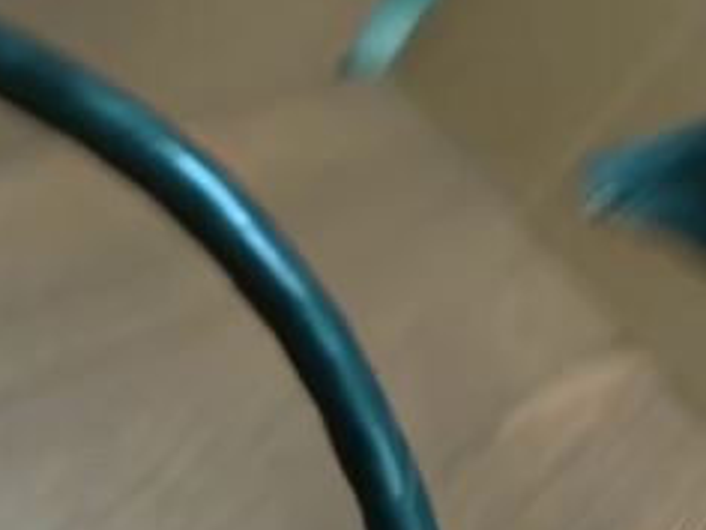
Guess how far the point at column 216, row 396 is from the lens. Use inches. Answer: 26.6
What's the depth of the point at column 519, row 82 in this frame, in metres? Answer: 0.944
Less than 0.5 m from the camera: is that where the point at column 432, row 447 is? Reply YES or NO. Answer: NO.
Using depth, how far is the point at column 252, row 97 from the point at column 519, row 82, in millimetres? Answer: 253
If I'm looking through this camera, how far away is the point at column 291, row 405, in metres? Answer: 0.700
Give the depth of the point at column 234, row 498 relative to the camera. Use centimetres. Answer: 62.9
